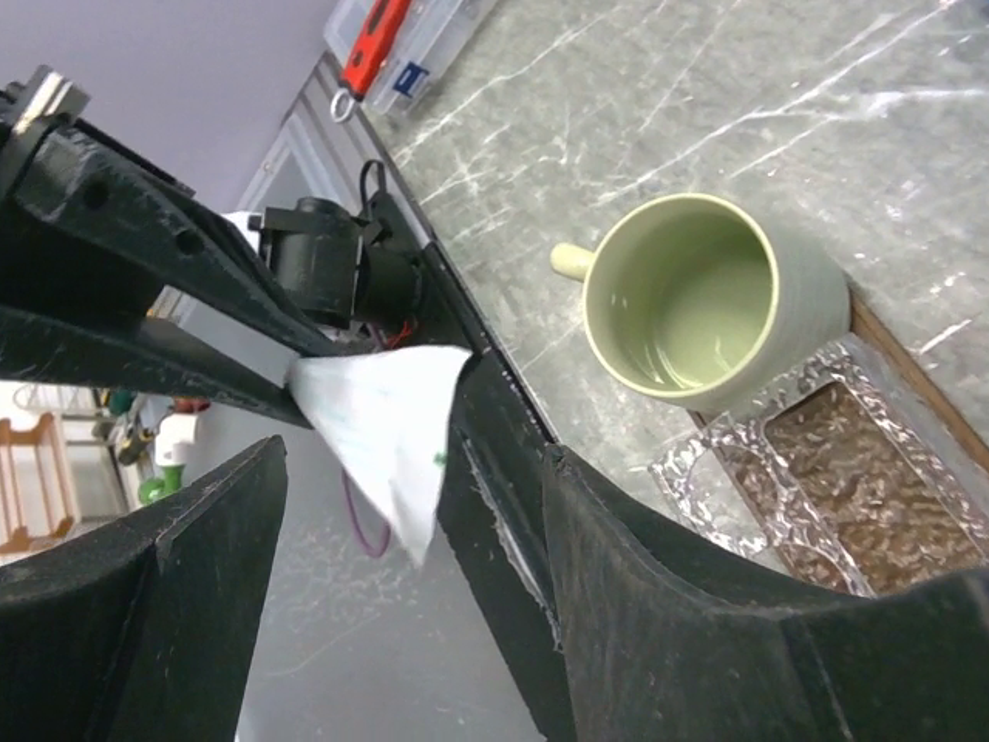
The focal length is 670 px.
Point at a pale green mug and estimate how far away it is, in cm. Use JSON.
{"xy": [713, 289], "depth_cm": 36.3}
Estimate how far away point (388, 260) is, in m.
0.527
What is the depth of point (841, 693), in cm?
4.3
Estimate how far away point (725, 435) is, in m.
0.278
